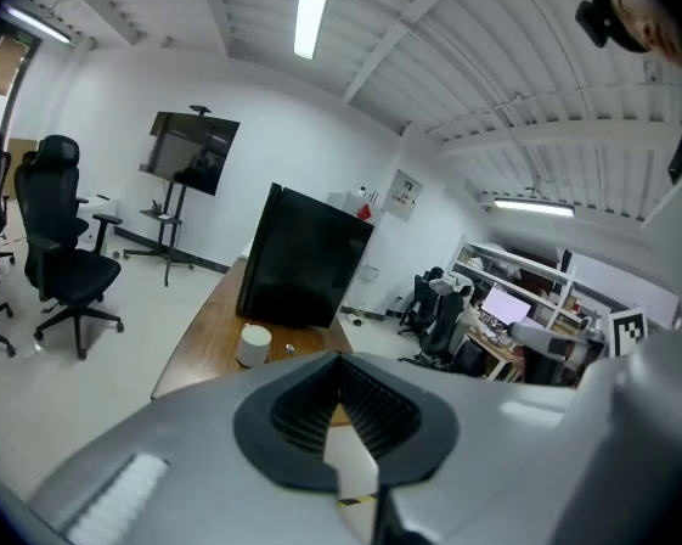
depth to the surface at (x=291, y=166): 1.9 m.
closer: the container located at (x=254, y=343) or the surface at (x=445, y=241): The container located at (x=254, y=343).
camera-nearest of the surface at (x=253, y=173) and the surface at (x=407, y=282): The surface at (x=253, y=173).
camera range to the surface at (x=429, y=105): 1.5 m.
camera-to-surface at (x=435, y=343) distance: 1.6 m.
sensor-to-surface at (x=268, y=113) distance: 1.6 m.
